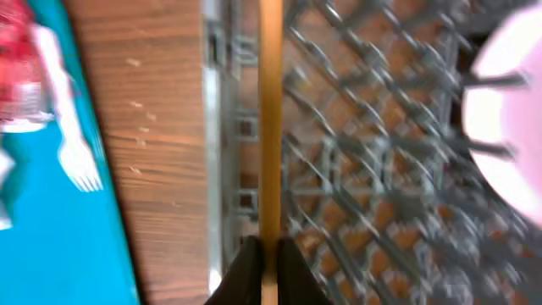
the thin tan stick seen at column 270, row 127 observed depth:
3.1 in
lens-to-point column 233, row 218 distance:
10.0 in
point column 70, row 65 distance from viewpoint:
9.9 in
farthest of point column 517, row 100 and point column 427, row 258:
point column 427, row 258
distance camera to point column 108, row 83:
10.4 in
